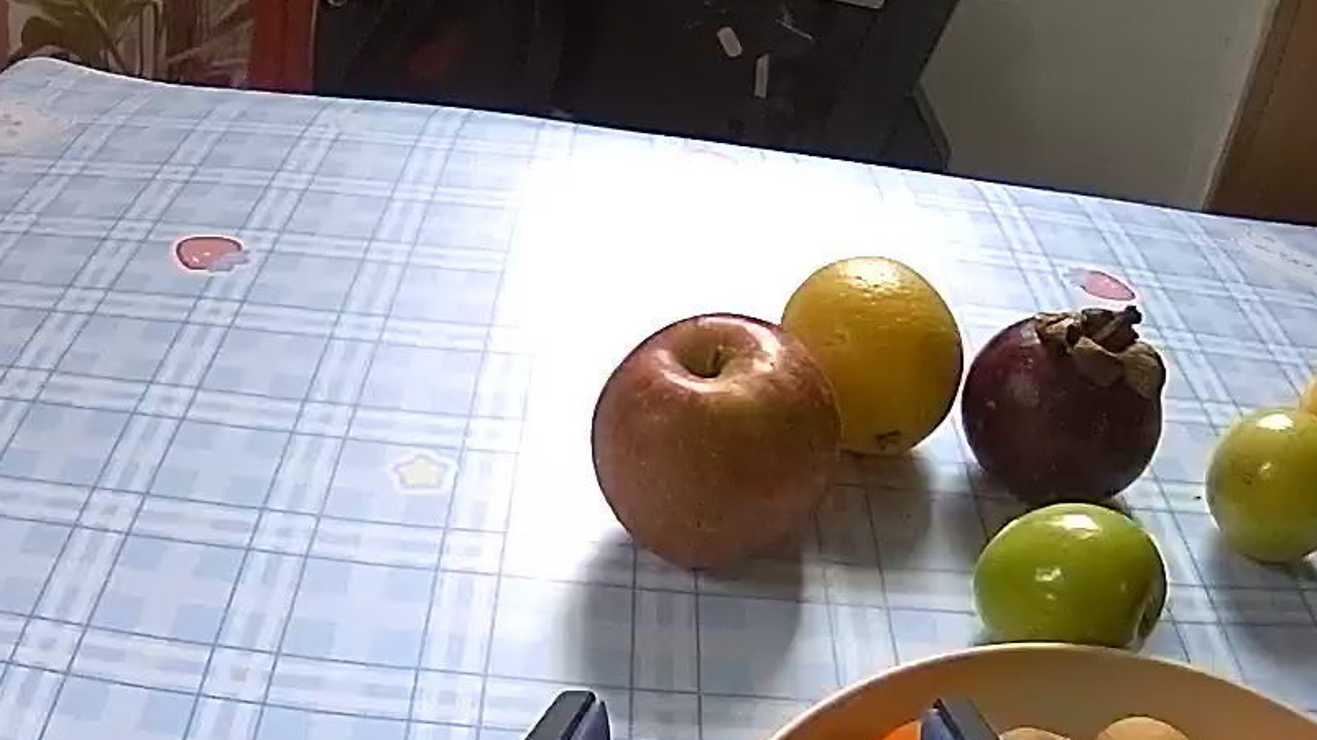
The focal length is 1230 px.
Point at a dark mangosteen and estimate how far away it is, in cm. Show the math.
Position in the image: (1064, 405)
Edges: (959, 409), (1161, 404)
Size in the image = sqrt((1161 - 959)**2 + (409 - 404)**2) = 202 px
True size ~ 5.8 cm
Depth = focal length * true size / size in the image = 1230 * 5.8 / 202 = 35.3 cm
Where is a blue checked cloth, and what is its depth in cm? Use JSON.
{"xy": [127, 385], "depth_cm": 32.8}
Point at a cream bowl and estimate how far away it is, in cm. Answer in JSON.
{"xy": [1031, 676], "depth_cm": 27.0}
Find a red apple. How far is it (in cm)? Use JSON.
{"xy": [714, 438], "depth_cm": 28.2}
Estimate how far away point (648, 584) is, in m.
0.308
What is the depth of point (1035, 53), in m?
1.247
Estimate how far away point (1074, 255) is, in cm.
50.3
